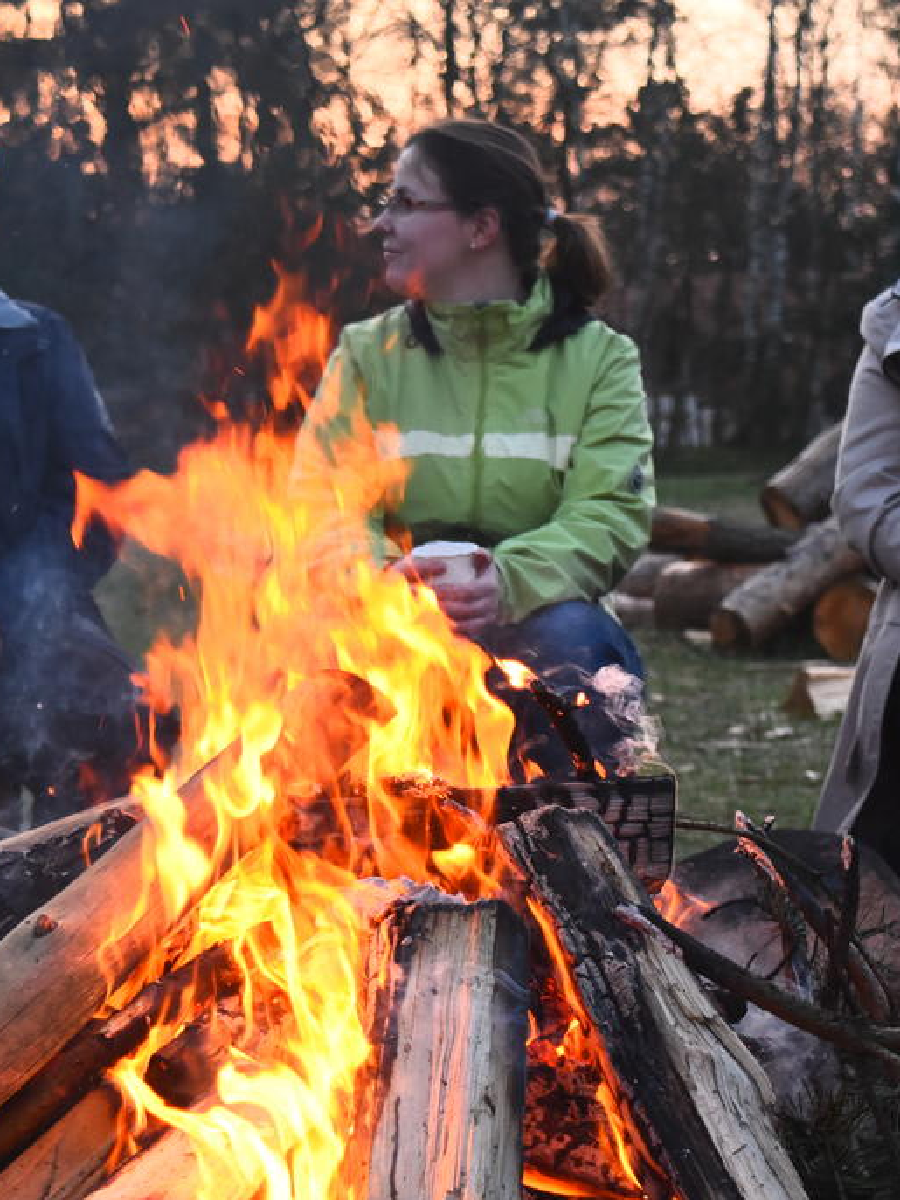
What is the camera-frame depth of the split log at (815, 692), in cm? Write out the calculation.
Edge pixels: (788, 691), (851, 691)
Physical span parallel to the image plane ≈ 29.9 cm
Span in the image = 851 − 788 = 63 px
Focal length ≈ 1660 px
Distance from the camera = focal length × physical span / span in the image = 1660 × 29.9 / 63 = 787.8 cm
